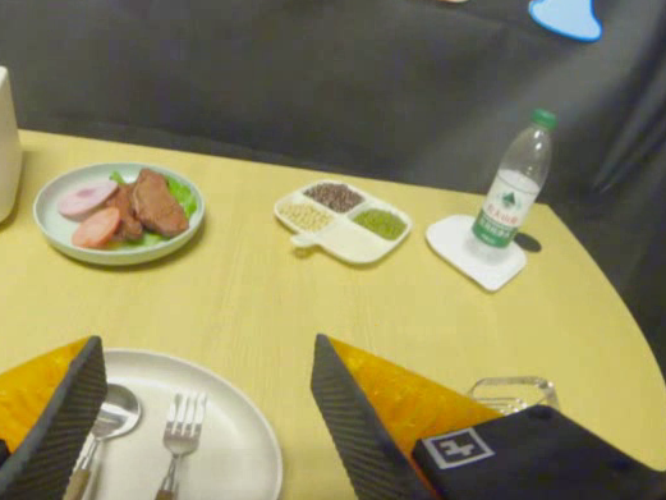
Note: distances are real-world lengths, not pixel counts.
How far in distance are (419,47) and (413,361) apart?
55.7cm

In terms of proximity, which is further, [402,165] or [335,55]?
[402,165]

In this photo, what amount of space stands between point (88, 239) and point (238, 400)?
0.261 m

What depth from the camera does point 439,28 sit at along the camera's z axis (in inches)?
23.82

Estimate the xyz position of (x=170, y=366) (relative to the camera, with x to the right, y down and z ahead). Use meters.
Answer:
(-0.123, 0.111, 0.309)

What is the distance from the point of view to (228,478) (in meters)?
0.259

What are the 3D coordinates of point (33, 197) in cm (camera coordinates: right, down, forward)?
(-39.6, -7.0, 45.5)

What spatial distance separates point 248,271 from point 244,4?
49.8cm

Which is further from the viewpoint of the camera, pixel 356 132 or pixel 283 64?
pixel 356 132

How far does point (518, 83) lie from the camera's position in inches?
26.02

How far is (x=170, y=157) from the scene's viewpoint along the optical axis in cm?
61.9

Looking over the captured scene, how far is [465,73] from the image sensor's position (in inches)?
25.80

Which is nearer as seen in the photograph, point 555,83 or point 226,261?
point 226,261

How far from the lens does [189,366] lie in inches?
12.20

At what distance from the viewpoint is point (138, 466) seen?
24.6cm

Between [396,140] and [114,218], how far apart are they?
0.520m

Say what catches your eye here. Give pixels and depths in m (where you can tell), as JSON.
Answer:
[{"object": "spoon", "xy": [90, 467], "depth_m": 0.229}, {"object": "water bottle", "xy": [514, 188]}, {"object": "wire cutlery holder", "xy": [515, 391]}, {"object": "white coaster", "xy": [476, 252], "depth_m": 0.562}, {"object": "white plate", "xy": [230, 467], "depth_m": 0.267}, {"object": "divided dish", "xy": [343, 220], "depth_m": 0.559}]

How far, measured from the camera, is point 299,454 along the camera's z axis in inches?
11.95
